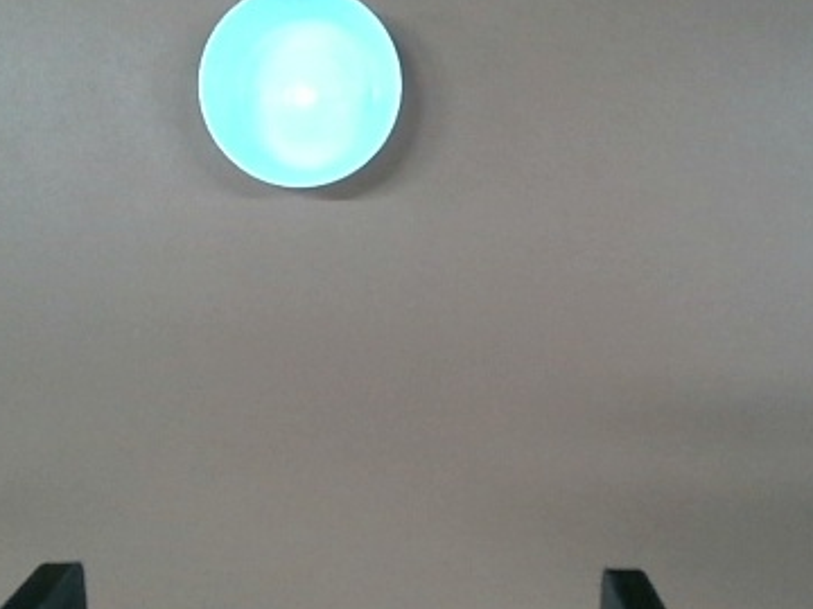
> Do I correct left or right to get aligned with the light blue bowl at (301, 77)?
left
> How much do I need to move up or down, in my own frame, to center the gripper on the light blue bowl? (Unit: centimetres) Use signs: + is down.
-13.6
> The light blue bowl: still ahead of the fingertips after they advance 100 cm in the direction they face? Reply YES or NO.
NO
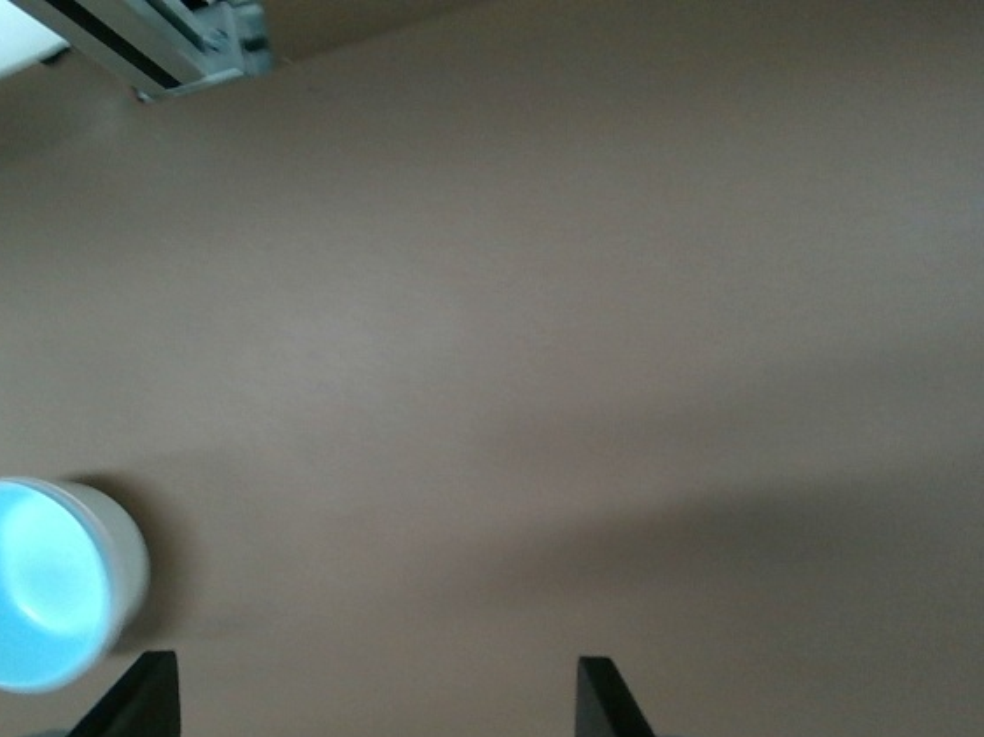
> Do I correct left or right to get aligned with the light blue bowl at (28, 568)?
left
> The light blue bowl: still ahead of the fingertips after they advance 53 cm in the direction they face? Reply YES or NO.
NO
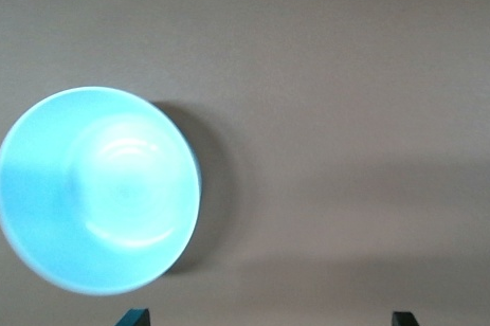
> Do I correct left or right to get aligned with the light blue bowl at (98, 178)?
left
> The light blue bowl: still ahead of the fingertips after they advance 6 cm in the direction they face? Reply YES or NO.
YES
